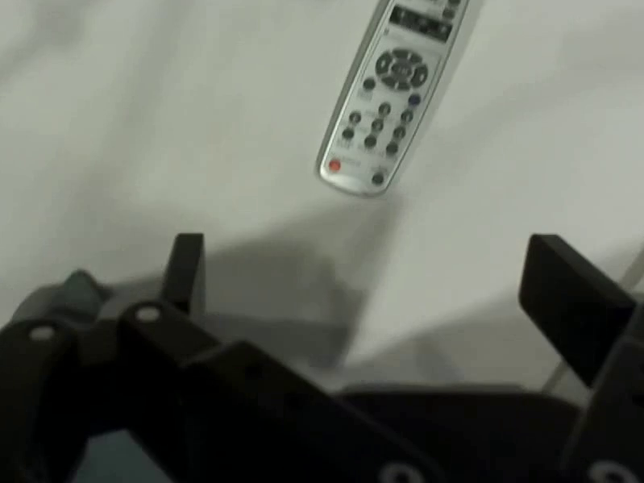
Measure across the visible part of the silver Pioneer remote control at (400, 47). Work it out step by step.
True span ≈ 5.0 cm
Opposite edges: (366, 33), (444, 66)
Span in pixels = sqrt((444 - 366)^2 + (66 - 33)^2) = 85 px
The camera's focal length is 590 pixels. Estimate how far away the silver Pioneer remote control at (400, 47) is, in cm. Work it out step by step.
Depth = focal length * true span / span in pixels = 590 * 5.0 / 85 = 34.7 cm
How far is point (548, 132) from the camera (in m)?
0.361
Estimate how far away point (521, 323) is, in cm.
39.8
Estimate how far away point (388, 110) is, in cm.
35.8
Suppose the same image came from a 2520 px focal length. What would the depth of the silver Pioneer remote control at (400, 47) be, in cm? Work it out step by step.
Depth = focal length * true span / span in pixels = 2520 * 5.0 / 85 = 148.2 cm
